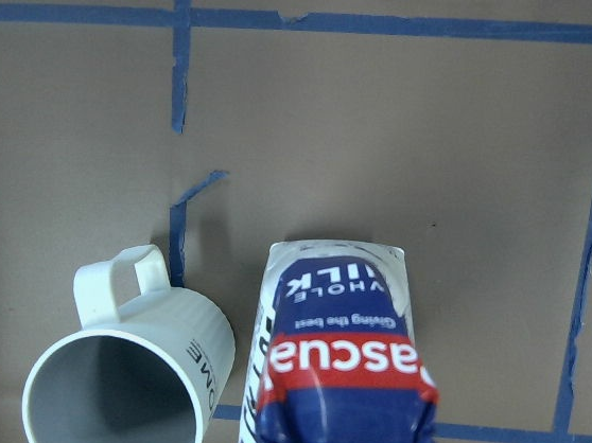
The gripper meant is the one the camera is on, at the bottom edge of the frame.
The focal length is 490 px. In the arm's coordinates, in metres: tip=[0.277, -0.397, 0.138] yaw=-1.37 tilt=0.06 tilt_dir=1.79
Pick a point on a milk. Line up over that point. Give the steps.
Milk: pixel (340, 359)
Going straight down, the gripper lands at: (329, 431)
Offset right in the image: about 0.004 m
Offset up in the image: about 0.028 m
Image right, in the arm's axes = (cos(yaw), sin(yaw)) = (cos(-1.37), sin(-1.37)) = (0.199, -0.980)
Image up, in the arm's axes = (-sin(yaw), cos(yaw)) = (0.980, 0.199)
Move = offset right * image right + offset up * image up = 0.004 * (0.199, -0.980) + 0.028 * (0.980, 0.199) = (0.028, 0.002) m
Goal = tip + move = (0.277, -0.397) + (0.028, 0.002) = (0.305, -0.395) m
Distance to move = sqrt(0.028^2 + 0.002^2) = 0.028 m
Lined up before moving (within 0.02 m)? 0.028 >= 0.02, so no
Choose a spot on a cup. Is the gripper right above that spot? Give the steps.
Cup: pixel (125, 409)
Going straight down, the gripper lands at: (329, 431)
Offset right in the image: about -0.116 m
Offset up in the image: about -0.043 m (as if seen from straight overhead; perspective puts the point's pixel above the landing spot)
Image right, in the arm's axes = (cos(yaw), sin(yaw)) = (cos(-1.37), sin(-1.37)) = (0.199, -0.980)
Image up, in the arm's axes = (-sin(yaw), cos(yaw)) = (0.980, 0.199)
Move = offset right * image right + offset up * image up = -0.116 * (0.199, -0.980) + (-0.043) * (0.980, 0.199) = (-0.065, 0.105) m
Goal = tip + move = (0.277, -0.397) + (-0.065, 0.105) = (0.212, -0.292) m
Distance to move = sqrt((-0.065)^2 + 0.105^2) = 0.123 m
Lined up (within 0.02 m)? 0.123 >= 0.02, so no
